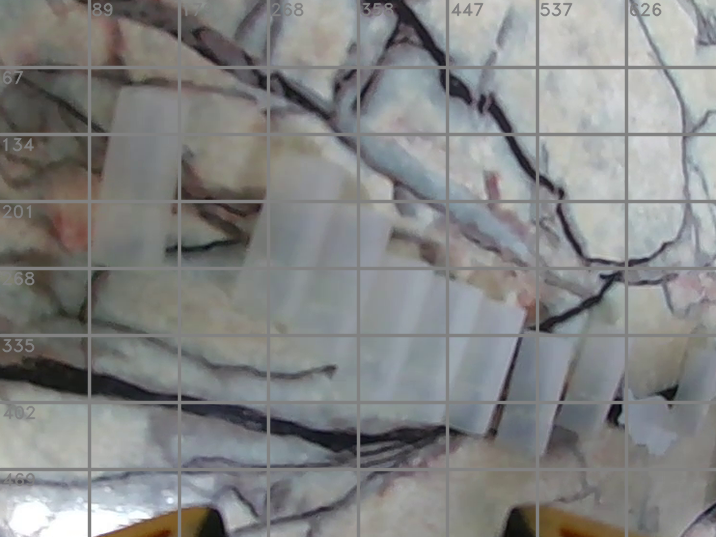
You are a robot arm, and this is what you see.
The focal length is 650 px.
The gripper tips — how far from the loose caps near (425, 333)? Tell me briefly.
About 7.7 centimetres.
